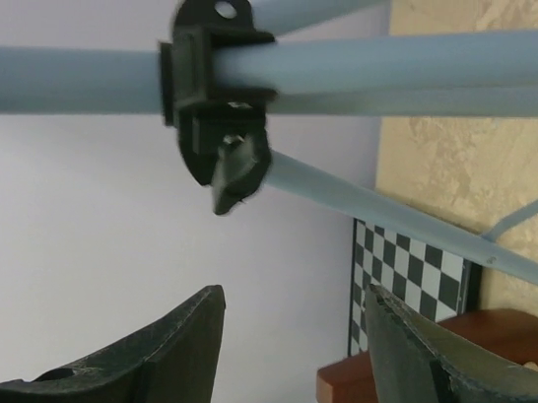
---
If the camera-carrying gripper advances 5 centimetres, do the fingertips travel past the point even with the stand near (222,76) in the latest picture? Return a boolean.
True

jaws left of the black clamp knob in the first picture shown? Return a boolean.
False

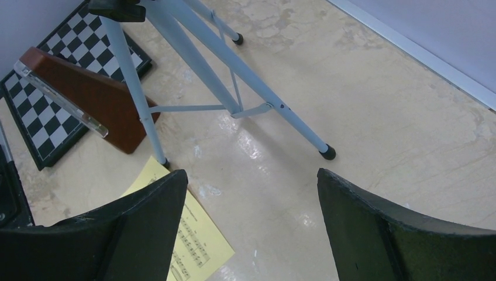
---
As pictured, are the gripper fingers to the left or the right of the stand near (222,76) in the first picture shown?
Right.

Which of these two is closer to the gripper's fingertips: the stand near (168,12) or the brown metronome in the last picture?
The stand.

